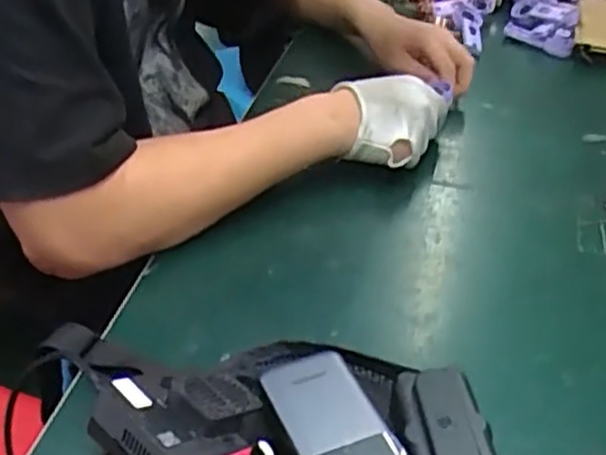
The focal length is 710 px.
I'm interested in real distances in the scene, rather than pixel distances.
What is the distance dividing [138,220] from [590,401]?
35.2 centimetres

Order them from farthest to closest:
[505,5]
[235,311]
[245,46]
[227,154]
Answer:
1. [245,46]
2. [505,5]
3. [227,154]
4. [235,311]

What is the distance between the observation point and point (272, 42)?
1138mm

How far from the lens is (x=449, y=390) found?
43.2 centimetres

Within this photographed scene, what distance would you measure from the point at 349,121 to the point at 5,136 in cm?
27.1

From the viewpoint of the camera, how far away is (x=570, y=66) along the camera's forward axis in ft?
2.985

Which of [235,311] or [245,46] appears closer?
[235,311]

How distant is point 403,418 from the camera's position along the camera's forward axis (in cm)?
41.9

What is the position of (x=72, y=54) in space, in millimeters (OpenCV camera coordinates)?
(-153, -116, 503)

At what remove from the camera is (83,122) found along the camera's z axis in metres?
0.506

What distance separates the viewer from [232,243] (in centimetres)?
59.0

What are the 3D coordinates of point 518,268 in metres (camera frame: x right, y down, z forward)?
(0.181, 0.034, 0.587)

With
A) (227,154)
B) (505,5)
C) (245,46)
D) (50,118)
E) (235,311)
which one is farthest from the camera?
(245,46)

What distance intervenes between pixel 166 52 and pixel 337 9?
8.15 inches

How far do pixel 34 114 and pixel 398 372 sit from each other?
29.1cm

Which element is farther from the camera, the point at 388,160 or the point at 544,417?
the point at 388,160

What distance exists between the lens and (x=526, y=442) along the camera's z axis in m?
0.444

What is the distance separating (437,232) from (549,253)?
98 mm

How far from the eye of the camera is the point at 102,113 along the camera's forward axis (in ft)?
1.691

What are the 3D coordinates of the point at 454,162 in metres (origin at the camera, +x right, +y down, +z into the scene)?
(0.149, -0.064, 0.697)

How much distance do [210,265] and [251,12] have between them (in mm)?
636

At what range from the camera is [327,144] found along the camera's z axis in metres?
0.646
